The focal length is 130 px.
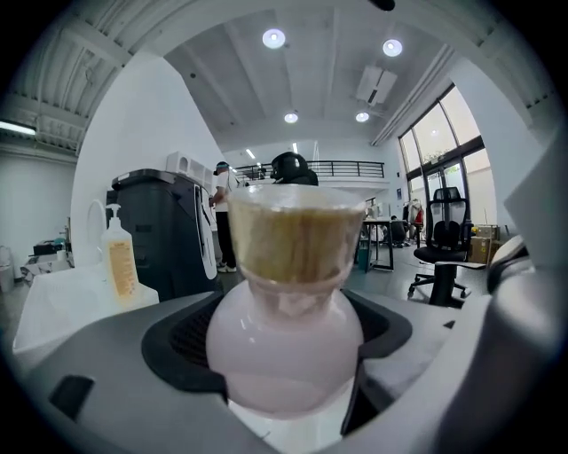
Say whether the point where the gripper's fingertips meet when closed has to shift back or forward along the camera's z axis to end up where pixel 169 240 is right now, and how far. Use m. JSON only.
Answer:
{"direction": "forward", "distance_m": 0.521}

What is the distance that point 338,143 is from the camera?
18.791 feet

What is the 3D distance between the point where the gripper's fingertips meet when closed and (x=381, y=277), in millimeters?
1983

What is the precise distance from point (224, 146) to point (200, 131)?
466.6cm

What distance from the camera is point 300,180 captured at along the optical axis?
2.537 feet

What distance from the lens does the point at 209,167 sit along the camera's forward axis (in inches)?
108.21

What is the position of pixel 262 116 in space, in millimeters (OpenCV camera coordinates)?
(-1027, -5376, 5398)

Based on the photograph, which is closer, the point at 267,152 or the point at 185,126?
the point at 185,126

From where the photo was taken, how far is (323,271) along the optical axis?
6.2 cm

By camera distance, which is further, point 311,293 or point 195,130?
point 195,130

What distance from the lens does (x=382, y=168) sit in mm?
5485

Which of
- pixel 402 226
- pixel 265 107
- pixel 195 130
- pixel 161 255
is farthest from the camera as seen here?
pixel 265 107

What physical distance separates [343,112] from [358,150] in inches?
77.65

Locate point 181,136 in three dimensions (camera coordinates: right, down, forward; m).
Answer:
(-1.840, -1.631, 1.804)

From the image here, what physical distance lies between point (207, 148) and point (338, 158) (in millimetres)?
5788

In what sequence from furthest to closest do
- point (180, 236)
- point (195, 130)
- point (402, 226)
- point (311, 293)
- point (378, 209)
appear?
1. point (378, 209)
2. point (402, 226)
3. point (195, 130)
4. point (180, 236)
5. point (311, 293)

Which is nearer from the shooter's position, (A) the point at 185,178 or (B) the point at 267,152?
(A) the point at 185,178

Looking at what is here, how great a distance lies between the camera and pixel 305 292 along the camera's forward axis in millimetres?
63

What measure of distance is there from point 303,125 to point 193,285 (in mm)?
7372

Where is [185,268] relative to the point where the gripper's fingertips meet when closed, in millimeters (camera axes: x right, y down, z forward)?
(-628, 208, 607)

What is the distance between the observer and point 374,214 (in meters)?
6.13

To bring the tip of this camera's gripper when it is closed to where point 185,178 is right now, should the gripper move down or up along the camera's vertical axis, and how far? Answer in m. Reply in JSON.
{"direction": "up", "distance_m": 0.370}

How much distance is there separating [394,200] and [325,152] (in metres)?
3.99

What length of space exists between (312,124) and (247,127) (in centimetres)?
328.0

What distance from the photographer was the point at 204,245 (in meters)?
0.94

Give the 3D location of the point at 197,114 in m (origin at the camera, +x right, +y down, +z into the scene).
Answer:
(-1.868, -2.447, 2.106)

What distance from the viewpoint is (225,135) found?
595.2 cm
